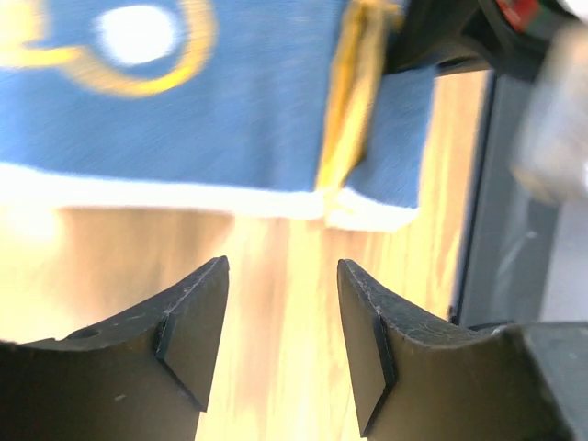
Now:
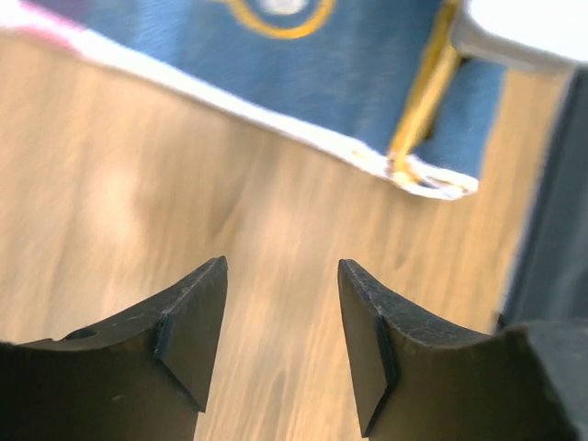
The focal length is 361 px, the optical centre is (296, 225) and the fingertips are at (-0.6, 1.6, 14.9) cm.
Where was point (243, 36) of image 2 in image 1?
[98, 103]
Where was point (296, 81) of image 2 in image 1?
[186, 140]
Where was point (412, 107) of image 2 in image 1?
[335, 135]
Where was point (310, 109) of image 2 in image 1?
[213, 169]
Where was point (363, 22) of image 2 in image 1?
[252, 47]
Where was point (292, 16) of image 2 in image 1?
[156, 62]
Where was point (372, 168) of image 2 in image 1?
[302, 212]
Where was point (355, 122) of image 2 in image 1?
[270, 172]
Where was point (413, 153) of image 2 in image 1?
[348, 186]
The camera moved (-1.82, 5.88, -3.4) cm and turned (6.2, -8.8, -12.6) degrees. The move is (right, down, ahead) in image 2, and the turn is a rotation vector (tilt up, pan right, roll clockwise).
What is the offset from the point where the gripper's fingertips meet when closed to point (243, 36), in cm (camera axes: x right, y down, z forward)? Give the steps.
Match in image 1: (98, 103)
Lens distortion: small
Without the rotation = (98, 103) rotated by (-6.2, 8.8, 12.6) degrees = (193, 121)
Parallax in y = 121 - 36 = 85 px
Pixels from centre = 121 - 225 = -104 px
Depth = (focal length * move down - pixels from centre * move ahead) / parallax = (361 * 5.88 - (-104) * (-3.4)) / 85 = (2122.68 - 353.6) / 85 = 1769.08 / 85 = 20.8 cm
Right of the camera = (x - centre x) * depth / focal length = (243 - 296) * 20.8 / 361 = -3.1 cm
Down from the camera = (y - centre y) * depth / focal length = (36 - 225) * 20.8 / 361 = -10.9 cm
From the fingertips = (right, down, depth) - fingertips = (-3.1, -10.9, 20.8) - (-0.6, 1.6, 14.9) = (-2.5, -12.5, 5.9) cm
Between the fingers? no
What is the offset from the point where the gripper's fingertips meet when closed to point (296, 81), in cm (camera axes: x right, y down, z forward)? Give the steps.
Match in image 1: (186, 140)
Lens distortion: small
Without the rotation = (186, 140) rotated by (-6.2, 8.8, 12.6) degrees = (261, 167)
Parallax in y = 167 - 81 = 86 px
Pixels from centre = 167 - 225 = -58 px
Depth = (focal length * move down - pixels from centre * move ahead) / parallax = (361 * 5.88 - (-58) * (-3.4)) / 86 = (2122.68 - 197.2) / 86 = 1925.48 / 86 = 22.4 cm
Right of the camera = (x - centre x) * depth / focal length = (296 - 296) * 22.4 / 361 = 0.0 cm
Down from the camera = (y - centre y) * depth / focal length = (81 - 225) * 22.4 / 361 = -8.9 cm
From the fingertips = (right, down, depth) - fingertips = (0.0, -8.9, 22.4) - (-0.6, 1.6, 14.9) = (0.6, -10.5, 7.5) cm
Between the fingers? no
